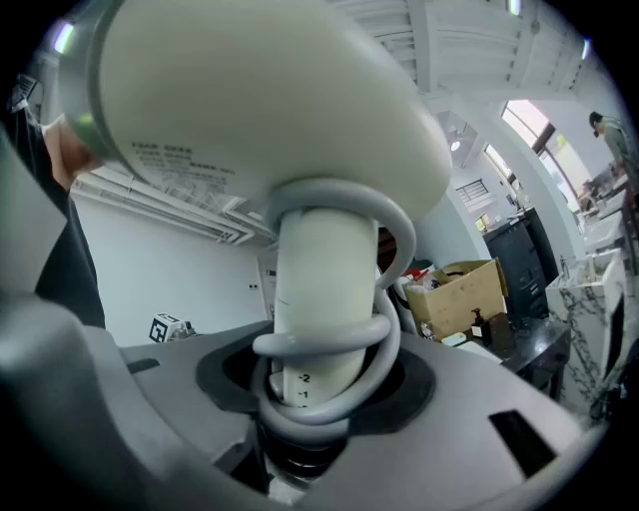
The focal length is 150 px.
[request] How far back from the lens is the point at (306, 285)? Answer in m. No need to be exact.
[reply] 0.06
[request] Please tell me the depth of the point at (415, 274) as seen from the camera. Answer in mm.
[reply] 1008
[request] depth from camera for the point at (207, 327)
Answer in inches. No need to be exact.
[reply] 59
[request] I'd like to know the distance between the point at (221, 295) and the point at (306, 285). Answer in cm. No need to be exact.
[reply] 234
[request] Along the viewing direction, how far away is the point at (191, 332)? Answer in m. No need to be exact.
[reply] 0.28
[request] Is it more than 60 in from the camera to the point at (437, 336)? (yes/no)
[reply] no
